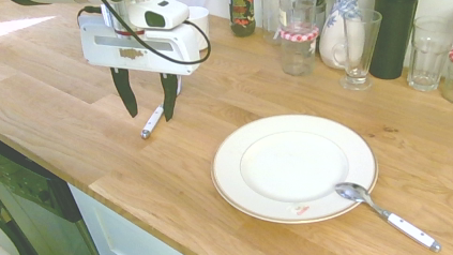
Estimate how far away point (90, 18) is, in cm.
68.3
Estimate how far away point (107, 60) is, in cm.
70.4
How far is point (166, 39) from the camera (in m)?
0.65
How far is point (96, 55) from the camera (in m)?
0.70
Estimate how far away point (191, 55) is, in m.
0.67
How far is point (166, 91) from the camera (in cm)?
71.5
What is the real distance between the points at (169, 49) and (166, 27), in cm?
4.3
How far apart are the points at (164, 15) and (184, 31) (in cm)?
4.1
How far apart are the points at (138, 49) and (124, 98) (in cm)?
10.9
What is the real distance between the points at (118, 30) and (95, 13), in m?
0.06
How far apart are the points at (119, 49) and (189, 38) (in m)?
0.12
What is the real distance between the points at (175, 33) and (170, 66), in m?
0.06
